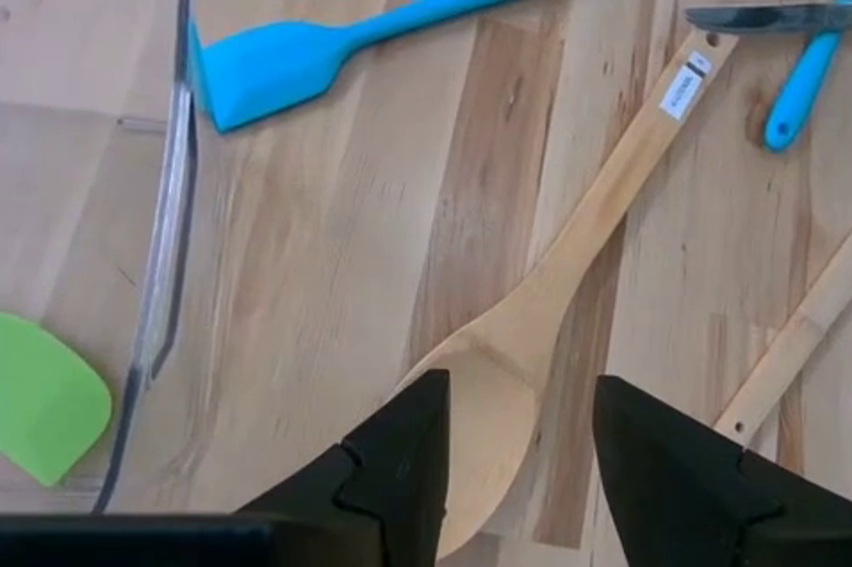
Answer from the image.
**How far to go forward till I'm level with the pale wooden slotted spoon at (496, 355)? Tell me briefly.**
The pale wooden slotted spoon at (496, 355): 12.2 cm.

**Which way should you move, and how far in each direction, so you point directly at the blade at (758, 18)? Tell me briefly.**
You'd go 14.0 cm right and 9.6 cm up.

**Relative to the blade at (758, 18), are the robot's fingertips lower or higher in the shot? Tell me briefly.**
The robot's fingertips are lower in the shot.

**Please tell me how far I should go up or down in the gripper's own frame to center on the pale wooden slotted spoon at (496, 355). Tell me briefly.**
The gripper should go 4.5 cm down.

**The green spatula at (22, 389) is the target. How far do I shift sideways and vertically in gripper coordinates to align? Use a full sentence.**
It's 17.3 cm left and 4.2 cm down in the gripper's frame.

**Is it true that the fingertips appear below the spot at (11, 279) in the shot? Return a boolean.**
True.

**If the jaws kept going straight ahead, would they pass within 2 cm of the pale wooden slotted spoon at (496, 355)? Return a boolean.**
false

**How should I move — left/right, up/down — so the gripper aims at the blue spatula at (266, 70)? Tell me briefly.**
9.9 cm left and 6.7 cm up should do it.

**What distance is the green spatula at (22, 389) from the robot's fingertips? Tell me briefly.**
Around 19.8 cm to the green spatula at (22, 389).

